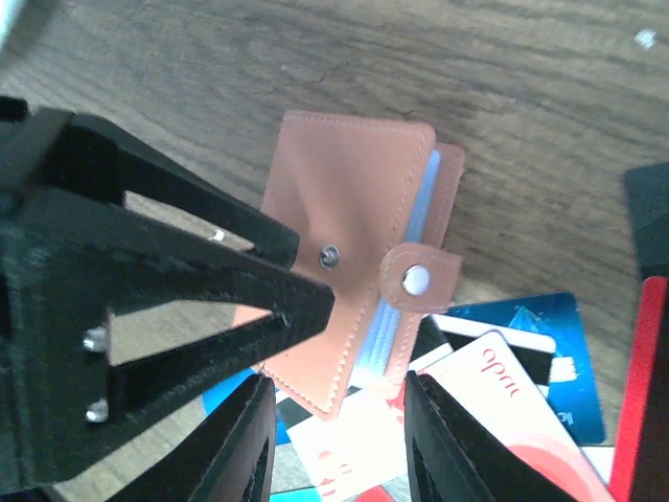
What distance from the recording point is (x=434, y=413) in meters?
0.072

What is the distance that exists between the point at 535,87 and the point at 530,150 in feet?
0.077

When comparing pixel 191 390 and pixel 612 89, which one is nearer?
pixel 191 390

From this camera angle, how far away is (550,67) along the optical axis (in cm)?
14.9

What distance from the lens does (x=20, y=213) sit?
0.224 feet

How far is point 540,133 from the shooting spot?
150 millimetres

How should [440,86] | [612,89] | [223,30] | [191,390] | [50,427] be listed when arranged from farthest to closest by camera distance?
[223,30] → [440,86] → [612,89] → [191,390] → [50,427]

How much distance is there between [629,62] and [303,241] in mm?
131

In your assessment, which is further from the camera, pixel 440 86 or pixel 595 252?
pixel 440 86

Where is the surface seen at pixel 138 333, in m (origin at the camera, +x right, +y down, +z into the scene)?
(-0.108, 0.046, 0.227)

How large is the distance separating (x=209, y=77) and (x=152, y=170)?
11.4 cm

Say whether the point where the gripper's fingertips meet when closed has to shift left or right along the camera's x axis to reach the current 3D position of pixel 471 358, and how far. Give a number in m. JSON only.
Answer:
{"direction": "right", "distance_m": 0.052}

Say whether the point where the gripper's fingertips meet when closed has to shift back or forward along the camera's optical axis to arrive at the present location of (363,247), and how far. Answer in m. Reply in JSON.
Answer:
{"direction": "forward", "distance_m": 0.045}

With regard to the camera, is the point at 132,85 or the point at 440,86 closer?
the point at 440,86

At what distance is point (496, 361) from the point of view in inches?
6.06

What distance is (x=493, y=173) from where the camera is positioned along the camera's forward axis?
156mm

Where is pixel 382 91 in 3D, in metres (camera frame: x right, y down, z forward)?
(0.021, -0.068, 0.174)

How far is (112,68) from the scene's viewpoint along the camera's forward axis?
0.779 ft

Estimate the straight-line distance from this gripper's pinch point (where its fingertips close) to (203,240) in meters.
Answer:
0.049

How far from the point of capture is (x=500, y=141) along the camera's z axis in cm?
15.6

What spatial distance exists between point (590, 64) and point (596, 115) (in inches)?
0.74

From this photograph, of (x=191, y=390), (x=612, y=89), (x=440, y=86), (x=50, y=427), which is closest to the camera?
(x=50, y=427)

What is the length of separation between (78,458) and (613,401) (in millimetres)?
162

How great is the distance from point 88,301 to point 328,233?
8.9 centimetres

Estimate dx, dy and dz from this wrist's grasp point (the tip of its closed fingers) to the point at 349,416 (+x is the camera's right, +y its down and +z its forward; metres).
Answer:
(0.006, 0.037, 0.080)

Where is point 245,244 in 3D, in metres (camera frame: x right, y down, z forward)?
(-0.043, -0.003, 0.200)

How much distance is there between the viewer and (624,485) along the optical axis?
138mm
